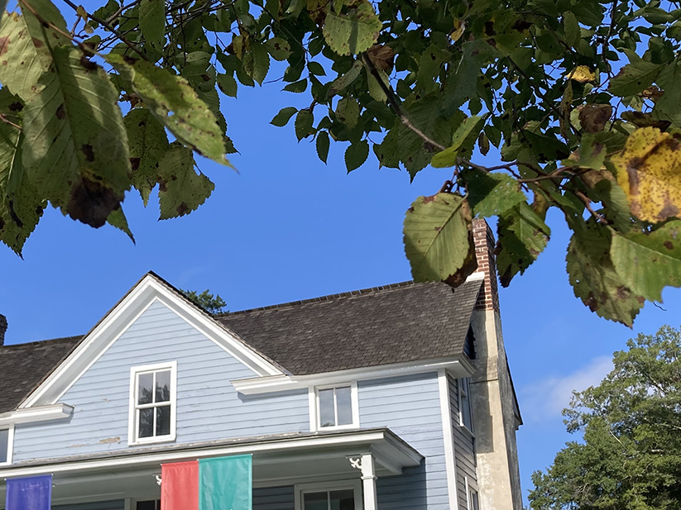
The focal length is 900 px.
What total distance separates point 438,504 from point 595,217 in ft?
47.7

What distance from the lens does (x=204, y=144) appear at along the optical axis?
1.00m

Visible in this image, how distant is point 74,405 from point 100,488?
7.40 ft

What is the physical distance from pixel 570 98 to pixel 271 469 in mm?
13534

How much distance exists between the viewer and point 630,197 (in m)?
1.21

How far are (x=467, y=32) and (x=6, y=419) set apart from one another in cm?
1754

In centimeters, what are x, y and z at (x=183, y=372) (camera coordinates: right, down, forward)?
(-314, 234, 1762)

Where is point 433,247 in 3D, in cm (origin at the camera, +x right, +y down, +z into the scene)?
(14, -1, 139)

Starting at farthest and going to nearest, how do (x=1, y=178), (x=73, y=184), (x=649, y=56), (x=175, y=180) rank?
(x=649, y=56) → (x=175, y=180) → (x=1, y=178) → (x=73, y=184)

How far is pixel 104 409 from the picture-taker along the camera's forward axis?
1781cm

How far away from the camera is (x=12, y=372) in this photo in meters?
20.1

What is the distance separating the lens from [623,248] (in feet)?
3.92

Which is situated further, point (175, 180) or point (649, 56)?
point (649, 56)

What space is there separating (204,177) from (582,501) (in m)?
51.1

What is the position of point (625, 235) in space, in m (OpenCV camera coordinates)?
(0.37, -0.02, 1.24)

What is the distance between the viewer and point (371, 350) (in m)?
16.8

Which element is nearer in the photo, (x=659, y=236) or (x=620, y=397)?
(x=659, y=236)

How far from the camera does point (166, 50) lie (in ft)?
10.1

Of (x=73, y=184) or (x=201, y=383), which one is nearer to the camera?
(x=73, y=184)

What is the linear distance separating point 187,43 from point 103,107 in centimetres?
229

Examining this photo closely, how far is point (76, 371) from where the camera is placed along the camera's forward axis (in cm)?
1827

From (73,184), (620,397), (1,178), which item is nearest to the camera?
(73,184)

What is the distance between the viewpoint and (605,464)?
158ft
